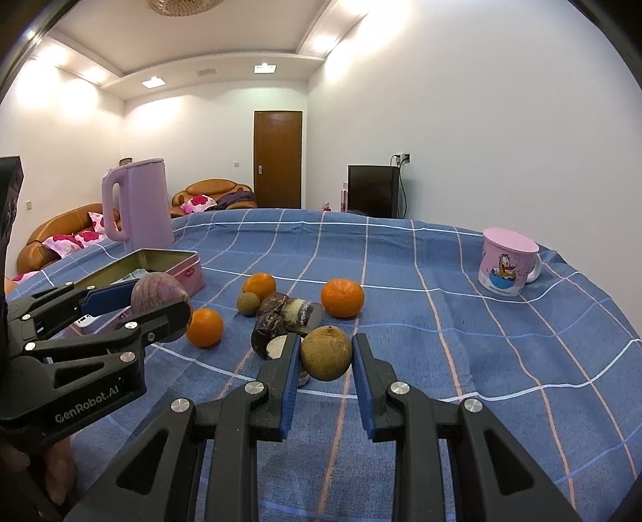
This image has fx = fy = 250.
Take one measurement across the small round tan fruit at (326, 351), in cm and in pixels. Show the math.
Actual span ≈ 2.6 cm
Edge pixels: (326, 325), (326, 381)
Apparent span = 381 − 325 = 56 px
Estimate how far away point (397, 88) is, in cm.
143.8
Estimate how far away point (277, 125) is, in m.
3.80
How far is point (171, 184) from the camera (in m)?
3.56
